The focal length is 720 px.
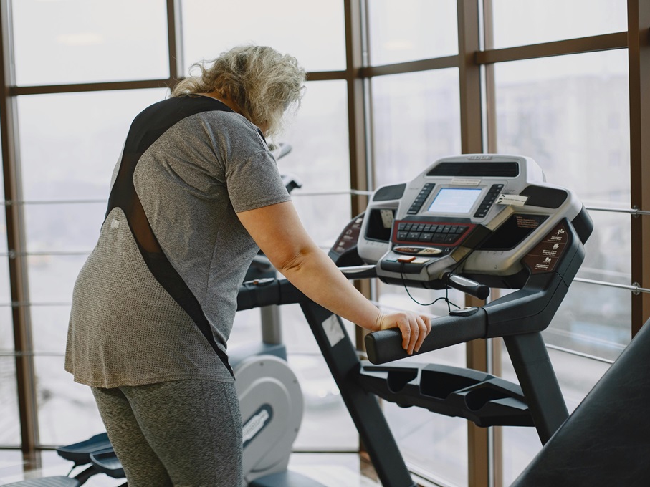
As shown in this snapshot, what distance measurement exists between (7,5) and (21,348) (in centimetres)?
182

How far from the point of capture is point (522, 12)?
2.79 metres

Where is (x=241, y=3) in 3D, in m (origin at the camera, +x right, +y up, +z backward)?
(-0.43, 1.23, -3.69)

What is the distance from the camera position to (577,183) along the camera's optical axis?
269 cm

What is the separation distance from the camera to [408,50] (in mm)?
3335

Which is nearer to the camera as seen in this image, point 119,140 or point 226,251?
point 226,251

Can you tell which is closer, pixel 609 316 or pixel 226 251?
pixel 226 251

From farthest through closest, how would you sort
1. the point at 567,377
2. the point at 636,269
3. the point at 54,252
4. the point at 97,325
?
the point at 54,252
the point at 567,377
the point at 636,269
the point at 97,325

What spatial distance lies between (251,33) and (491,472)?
2420 mm

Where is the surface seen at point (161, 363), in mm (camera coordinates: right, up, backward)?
(-324, -238, -1434)

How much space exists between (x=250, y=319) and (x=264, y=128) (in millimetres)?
2385

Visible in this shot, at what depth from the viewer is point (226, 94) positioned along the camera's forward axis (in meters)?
1.58

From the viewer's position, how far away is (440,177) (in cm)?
208

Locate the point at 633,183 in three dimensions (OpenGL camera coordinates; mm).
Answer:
(963, 187, -2247)

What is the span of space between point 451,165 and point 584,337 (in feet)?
3.28

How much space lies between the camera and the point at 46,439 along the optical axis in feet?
13.3

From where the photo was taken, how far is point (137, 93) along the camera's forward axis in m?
3.81

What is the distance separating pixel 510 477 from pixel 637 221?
4.45ft

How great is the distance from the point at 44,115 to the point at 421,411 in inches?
99.3

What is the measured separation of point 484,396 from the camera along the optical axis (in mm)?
1933

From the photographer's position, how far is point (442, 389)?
2.05 meters

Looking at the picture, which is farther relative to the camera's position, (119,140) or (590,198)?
(119,140)

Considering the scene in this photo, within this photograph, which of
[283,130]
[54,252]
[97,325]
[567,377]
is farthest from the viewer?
[54,252]
